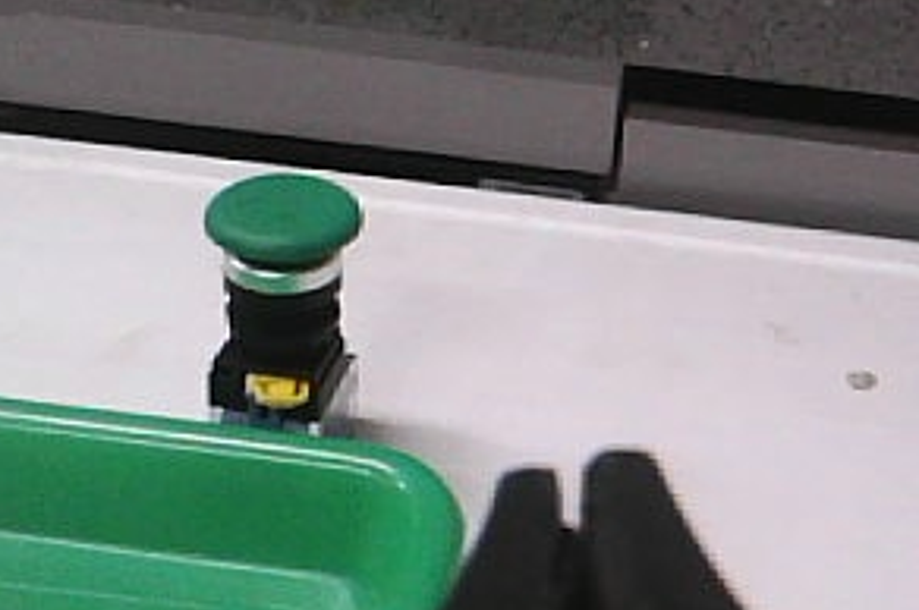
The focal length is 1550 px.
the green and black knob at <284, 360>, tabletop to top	8 cm
